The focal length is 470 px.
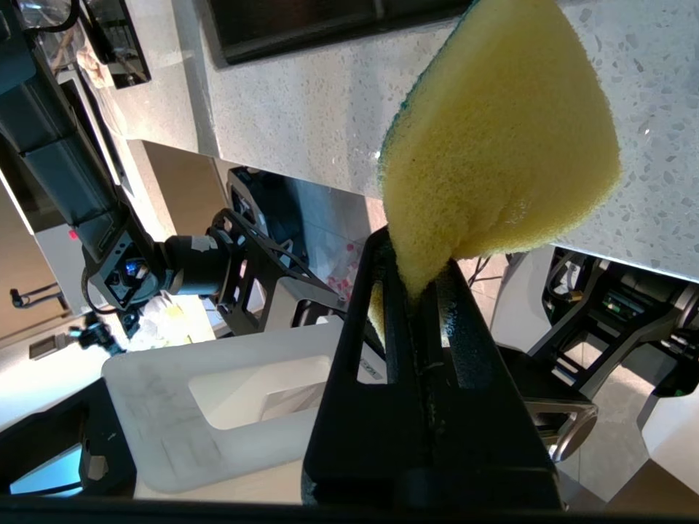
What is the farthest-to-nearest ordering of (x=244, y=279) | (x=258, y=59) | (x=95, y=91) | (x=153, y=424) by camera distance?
1. (x=95, y=91)
2. (x=244, y=279)
3. (x=258, y=59)
4. (x=153, y=424)

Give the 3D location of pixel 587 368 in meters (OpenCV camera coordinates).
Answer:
(0.431, 0.193, 0.836)

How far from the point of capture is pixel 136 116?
3.149 ft

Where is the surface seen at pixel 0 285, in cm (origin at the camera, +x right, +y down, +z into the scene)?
(-249.0, 16.8, 334.0)

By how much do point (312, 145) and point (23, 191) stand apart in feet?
4.399

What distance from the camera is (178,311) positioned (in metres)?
1.600

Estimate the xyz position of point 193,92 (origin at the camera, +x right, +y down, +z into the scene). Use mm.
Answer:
(-197, -214, 586)

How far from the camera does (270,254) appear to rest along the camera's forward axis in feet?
2.140

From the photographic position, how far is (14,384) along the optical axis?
10.523ft

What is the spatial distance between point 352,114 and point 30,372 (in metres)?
3.853

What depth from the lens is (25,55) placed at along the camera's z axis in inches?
18.51

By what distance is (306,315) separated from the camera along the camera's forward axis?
0.573 metres

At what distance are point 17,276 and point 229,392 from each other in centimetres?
374.6

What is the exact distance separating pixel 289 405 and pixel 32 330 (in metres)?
3.869

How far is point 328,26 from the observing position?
0.311m

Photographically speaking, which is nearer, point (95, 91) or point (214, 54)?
point (214, 54)

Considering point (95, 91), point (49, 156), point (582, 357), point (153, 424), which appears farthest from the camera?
point (95, 91)

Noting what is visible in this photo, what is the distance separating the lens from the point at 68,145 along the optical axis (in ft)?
1.731

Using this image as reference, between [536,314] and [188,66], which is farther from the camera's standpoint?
[536,314]

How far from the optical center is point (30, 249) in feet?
11.130

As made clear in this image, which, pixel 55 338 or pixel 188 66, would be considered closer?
pixel 188 66

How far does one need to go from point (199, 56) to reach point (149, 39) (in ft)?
0.700

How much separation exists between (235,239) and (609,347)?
2.288ft
